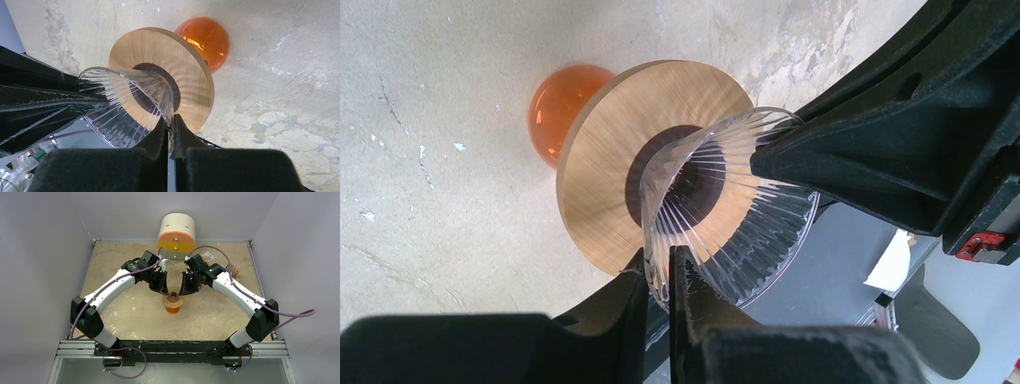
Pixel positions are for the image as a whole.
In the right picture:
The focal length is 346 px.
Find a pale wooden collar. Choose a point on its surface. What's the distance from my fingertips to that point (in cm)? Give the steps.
Where the fingertips would meet: at (667, 253), depth ≈ 14.8 cm
Pale wooden collar: at (605, 160), depth ≈ 15.4 cm
Ahead = object depth - fingertip depth = 15.4 - 14.8 = 0.6 cm
Right of the fingertips ≈ -2.8 cm
Down from the fingertips ≈ -4.1 cm
Straight-line distance = √(ahead² + right² + down²) = √(0.6² + (-2.8)² + (-4.1)²) = 5.0 cm
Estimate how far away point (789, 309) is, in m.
0.57
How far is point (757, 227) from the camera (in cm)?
18.8
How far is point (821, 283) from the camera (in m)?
0.60
